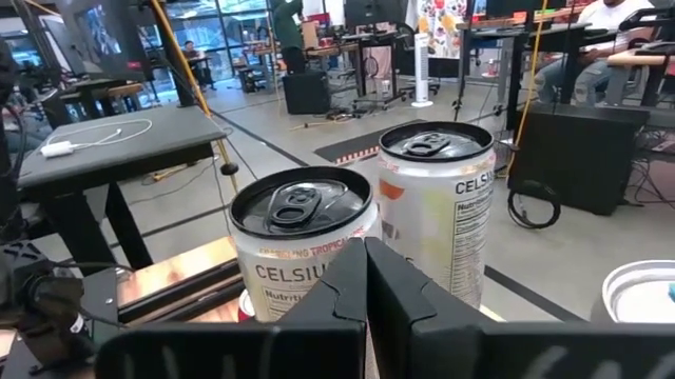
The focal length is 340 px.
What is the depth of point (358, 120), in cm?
428.9
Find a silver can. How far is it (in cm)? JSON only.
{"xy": [437, 154], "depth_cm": 15.7}
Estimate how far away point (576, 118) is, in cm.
184.0
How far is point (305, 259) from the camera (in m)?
0.115
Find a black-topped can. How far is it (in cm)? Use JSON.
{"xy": [306, 208], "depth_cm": 12.8}
